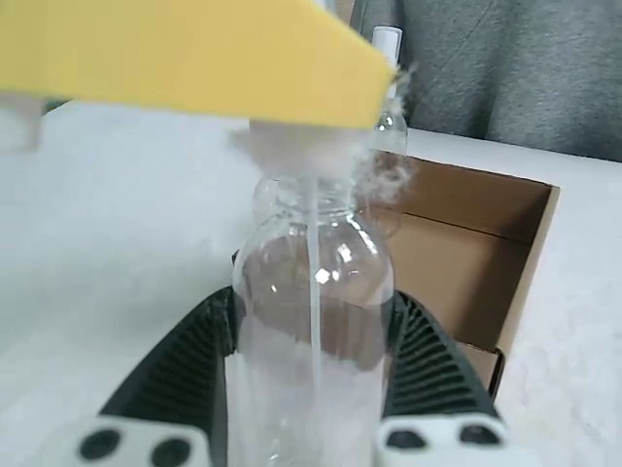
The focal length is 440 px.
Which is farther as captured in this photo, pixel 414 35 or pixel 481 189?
pixel 414 35

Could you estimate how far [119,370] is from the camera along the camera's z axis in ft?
0.865

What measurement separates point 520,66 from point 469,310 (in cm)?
27.6

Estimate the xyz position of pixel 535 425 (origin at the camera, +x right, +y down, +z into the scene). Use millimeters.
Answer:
(106, 96, 221)

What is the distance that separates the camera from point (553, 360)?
9.89 inches

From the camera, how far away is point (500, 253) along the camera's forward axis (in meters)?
0.337

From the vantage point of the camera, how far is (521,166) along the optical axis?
437 mm

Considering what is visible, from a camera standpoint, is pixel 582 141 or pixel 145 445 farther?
pixel 582 141

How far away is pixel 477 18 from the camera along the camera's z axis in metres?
0.431

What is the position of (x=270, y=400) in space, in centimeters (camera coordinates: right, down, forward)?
(-1.6, 5.1, 13.5)

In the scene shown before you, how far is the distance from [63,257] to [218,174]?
0.160m

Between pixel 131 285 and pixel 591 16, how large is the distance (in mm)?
452

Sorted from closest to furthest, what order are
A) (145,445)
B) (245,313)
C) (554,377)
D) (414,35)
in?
(145,445)
(245,313)
(554,377)
(414,35)

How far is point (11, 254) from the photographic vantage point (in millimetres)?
359

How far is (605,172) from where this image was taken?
418mm

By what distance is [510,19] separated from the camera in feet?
1.372

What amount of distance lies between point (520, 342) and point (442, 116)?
0.312 meters

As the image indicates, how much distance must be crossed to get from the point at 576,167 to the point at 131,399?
1.491 ft

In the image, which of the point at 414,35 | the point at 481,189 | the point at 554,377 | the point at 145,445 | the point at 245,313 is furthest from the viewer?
the point at 414,35

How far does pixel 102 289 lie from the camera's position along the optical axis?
0.319 m

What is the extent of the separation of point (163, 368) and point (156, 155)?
0.446 meters

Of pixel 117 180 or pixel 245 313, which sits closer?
pixel 245 313

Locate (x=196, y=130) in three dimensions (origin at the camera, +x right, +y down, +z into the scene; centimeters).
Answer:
(-15.7, -12.7, 54.2)
